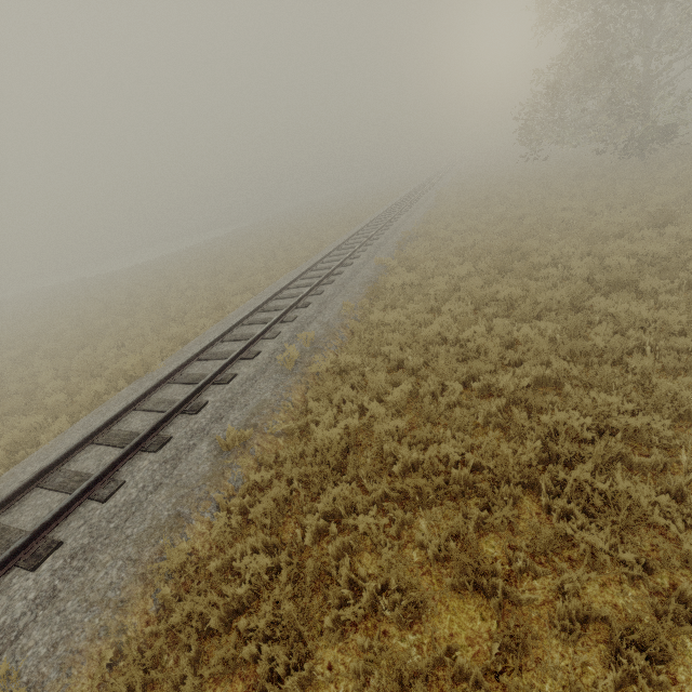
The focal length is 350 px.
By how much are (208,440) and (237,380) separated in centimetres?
188

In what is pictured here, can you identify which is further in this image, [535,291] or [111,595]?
[535,291]

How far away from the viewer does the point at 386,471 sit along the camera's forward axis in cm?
560

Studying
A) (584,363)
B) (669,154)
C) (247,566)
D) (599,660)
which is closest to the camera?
(599,660)

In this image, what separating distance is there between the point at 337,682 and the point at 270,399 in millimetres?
4817

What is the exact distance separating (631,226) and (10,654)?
1779 centimetres

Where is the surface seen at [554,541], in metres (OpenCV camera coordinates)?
(2.33, 2.18, 3.87)

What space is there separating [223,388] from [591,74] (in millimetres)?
22830

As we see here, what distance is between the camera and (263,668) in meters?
3.46

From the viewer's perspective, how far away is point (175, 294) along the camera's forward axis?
19328 millimetres

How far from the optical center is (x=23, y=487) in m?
6.20

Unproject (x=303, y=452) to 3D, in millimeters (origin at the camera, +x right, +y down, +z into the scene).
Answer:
(-798, 1990, 6465)

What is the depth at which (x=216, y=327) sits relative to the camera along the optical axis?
41.4 ft

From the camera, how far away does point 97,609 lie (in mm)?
4227

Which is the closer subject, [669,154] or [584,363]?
[584,363]

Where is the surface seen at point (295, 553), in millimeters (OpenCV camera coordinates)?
(-699, 2878, 4809)

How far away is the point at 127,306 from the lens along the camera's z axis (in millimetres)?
20750

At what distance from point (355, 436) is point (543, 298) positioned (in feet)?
18.9

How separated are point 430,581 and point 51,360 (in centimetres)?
1751

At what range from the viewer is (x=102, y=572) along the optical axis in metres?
4.64

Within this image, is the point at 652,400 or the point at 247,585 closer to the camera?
the point at 247,585

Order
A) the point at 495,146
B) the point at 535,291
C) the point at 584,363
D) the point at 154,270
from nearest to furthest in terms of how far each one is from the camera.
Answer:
the point at 584,363 < the point at 535,291 < the point at 154,270 < the point at 495,146

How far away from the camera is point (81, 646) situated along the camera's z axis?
392 centimetres
